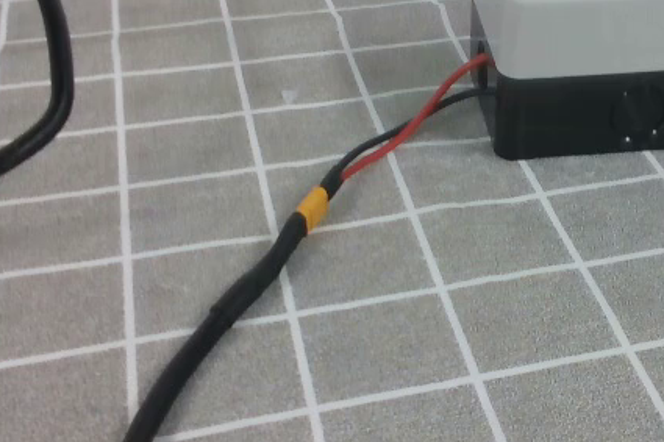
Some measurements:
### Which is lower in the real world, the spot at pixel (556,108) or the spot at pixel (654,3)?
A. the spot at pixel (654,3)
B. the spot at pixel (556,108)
B. the spot at pixel (556,108)

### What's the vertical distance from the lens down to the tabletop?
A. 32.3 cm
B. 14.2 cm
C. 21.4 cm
C. 21.4 cm

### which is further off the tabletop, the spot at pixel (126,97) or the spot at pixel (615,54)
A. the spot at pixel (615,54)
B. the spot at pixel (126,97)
A. the spot at pixel (615,54)

